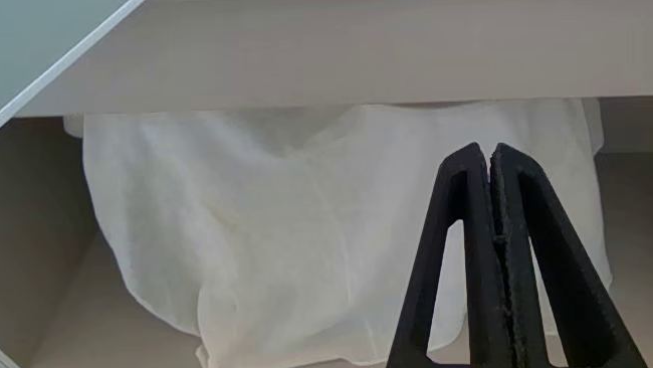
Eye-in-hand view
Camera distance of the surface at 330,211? 65.5 cm
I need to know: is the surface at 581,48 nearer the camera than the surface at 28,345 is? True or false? true
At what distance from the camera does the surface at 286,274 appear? 70.8 cm
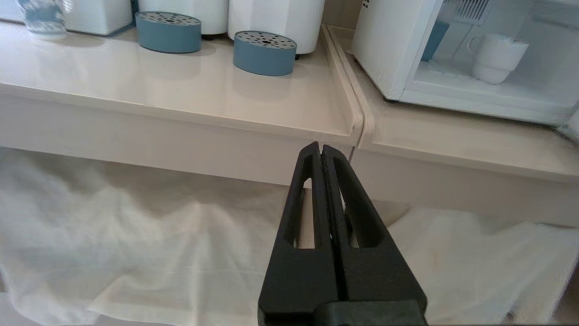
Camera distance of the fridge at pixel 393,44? 53.4 cm
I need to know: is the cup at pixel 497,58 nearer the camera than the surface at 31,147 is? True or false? false
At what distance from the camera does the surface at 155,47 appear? 58.5 cm
